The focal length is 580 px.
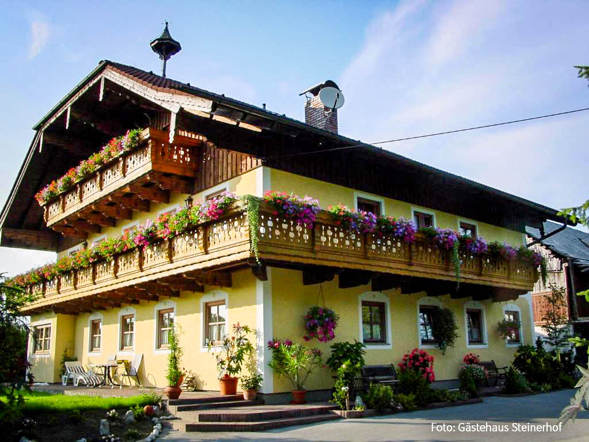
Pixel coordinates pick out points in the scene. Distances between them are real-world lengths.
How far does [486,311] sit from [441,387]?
3.94m

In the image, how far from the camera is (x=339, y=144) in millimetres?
15680

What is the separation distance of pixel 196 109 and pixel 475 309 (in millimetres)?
11931

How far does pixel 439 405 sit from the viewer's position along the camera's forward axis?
14.1 m

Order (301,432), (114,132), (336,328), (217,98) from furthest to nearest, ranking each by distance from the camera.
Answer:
(114,132) > (336,328) > (217,98) > (301,432)

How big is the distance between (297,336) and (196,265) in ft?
9.85

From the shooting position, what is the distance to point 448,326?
17.6 meters

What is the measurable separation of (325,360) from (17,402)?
27.2 feet

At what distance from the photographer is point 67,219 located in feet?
68.5

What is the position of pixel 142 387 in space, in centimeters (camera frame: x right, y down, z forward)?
(-449, 494, 1730)

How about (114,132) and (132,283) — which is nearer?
(132,283)

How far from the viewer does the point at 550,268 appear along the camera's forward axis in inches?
1120

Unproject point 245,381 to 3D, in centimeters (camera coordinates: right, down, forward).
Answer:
(-112, 369, 1341)

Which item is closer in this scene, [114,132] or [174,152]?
[174,152]

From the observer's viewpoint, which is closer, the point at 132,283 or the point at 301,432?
the point at 301,432

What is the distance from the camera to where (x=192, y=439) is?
33.0 feet

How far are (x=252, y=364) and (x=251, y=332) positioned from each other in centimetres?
73

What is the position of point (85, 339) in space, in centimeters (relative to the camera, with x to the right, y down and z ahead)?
(-788, 449, 2205)

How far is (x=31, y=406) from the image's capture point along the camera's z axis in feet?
35.9

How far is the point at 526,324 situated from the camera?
21.5 metres

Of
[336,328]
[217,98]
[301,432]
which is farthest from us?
[336,328]

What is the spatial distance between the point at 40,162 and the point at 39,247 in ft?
17.1

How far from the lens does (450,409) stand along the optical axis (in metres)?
13.7
